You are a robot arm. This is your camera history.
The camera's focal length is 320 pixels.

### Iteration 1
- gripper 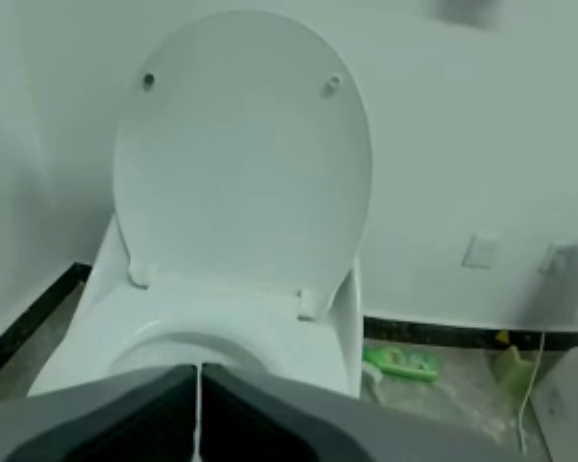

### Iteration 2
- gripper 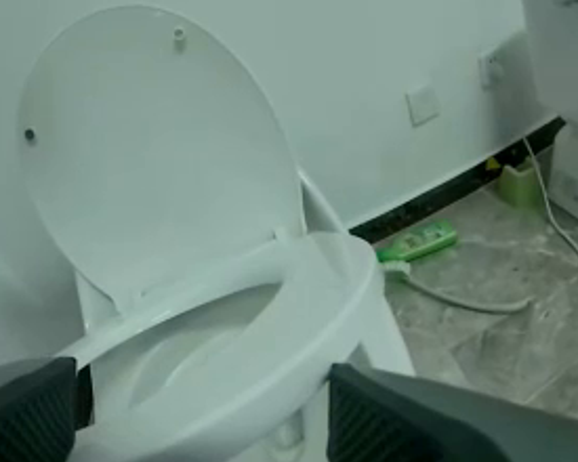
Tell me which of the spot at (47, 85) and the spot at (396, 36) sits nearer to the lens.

The spot at (47, 85)

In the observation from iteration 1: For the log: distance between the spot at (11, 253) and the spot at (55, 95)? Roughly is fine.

49 cm

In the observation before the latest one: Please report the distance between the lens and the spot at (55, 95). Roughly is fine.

68 cm

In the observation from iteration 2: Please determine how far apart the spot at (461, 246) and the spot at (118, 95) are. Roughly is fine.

91 cm

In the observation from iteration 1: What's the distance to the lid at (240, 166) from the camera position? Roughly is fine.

43 cm

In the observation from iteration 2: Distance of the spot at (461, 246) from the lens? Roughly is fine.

88 cm

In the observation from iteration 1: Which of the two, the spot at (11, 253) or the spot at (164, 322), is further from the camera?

The spot at (11, 253)

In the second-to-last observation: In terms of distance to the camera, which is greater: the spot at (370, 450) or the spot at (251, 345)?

The spot at (251, 345)

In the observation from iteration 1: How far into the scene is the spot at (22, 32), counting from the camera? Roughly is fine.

58 cm

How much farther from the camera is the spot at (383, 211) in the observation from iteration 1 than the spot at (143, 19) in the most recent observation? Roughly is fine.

48 cm

